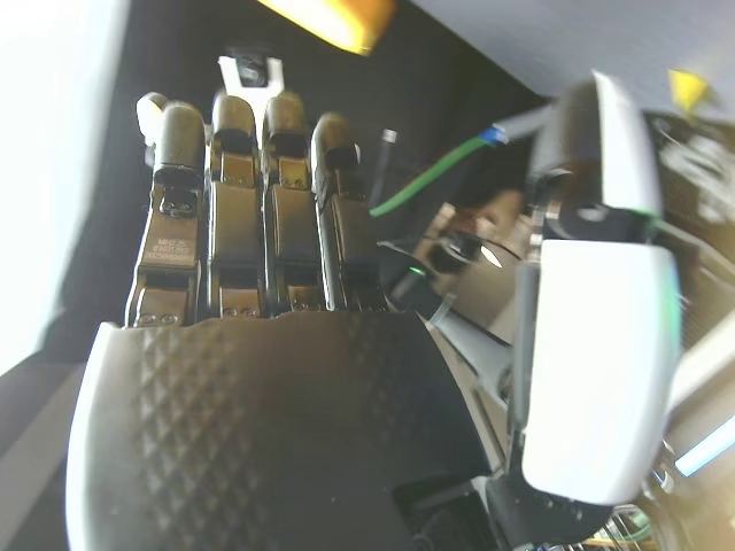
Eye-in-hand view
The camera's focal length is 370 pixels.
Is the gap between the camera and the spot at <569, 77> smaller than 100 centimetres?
yes

